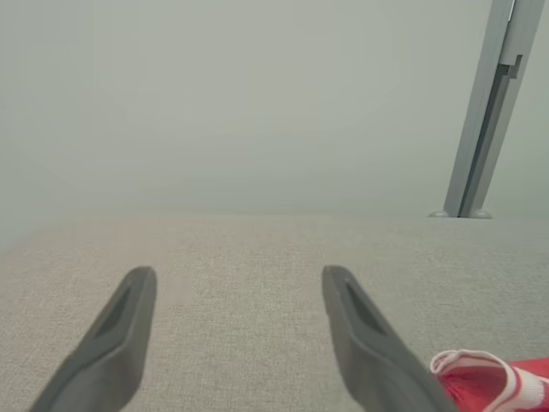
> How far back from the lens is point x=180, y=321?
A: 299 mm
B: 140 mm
A
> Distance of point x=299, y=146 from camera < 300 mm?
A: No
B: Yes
A
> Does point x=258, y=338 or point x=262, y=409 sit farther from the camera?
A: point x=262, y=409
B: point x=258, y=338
B
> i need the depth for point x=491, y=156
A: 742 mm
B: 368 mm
A
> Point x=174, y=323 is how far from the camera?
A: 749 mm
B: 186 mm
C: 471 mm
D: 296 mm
D
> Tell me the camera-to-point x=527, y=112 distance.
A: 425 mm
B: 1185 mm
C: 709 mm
C
